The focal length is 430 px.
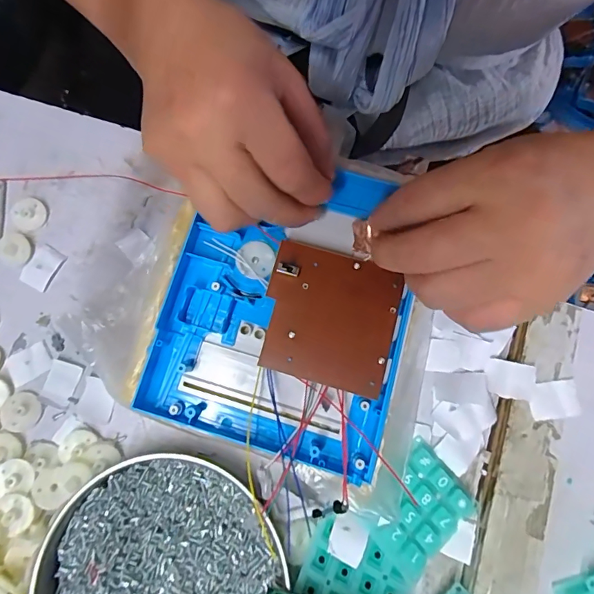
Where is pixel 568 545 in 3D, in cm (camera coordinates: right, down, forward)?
(14.8, 13.3, 25.8)

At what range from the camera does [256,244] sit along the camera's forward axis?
0.855 ft

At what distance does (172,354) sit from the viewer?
0.250m

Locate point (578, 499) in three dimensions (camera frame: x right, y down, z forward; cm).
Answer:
(15.6, 11.0, 26.0)

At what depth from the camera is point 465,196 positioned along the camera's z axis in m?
0.181

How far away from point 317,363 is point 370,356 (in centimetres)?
3.0

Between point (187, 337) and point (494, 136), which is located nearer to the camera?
point (187, 337)

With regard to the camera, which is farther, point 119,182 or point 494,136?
point 494,136

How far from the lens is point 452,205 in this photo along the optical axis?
0.185 meters

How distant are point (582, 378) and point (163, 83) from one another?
0.281 metres

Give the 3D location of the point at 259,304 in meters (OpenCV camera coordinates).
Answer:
(-0.023, 0.002, 0.257)

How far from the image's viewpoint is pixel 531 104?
1.113 feet

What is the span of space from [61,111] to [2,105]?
0.153 feet

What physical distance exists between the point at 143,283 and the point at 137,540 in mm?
150

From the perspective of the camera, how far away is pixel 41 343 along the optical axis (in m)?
0.285

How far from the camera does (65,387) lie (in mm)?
282

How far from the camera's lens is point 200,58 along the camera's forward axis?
181 millimetres

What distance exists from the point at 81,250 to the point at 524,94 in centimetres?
35.4

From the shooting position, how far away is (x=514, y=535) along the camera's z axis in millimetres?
257

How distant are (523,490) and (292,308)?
0.542 ft

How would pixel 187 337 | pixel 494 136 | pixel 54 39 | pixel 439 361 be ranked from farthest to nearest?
pixel 54 39, pixel 494 136, pixel 439 361, pixel 187 337

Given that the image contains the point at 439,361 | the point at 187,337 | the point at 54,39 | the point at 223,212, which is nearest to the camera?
the point at 223,212

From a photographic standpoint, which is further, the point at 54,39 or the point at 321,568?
the point at 54,39
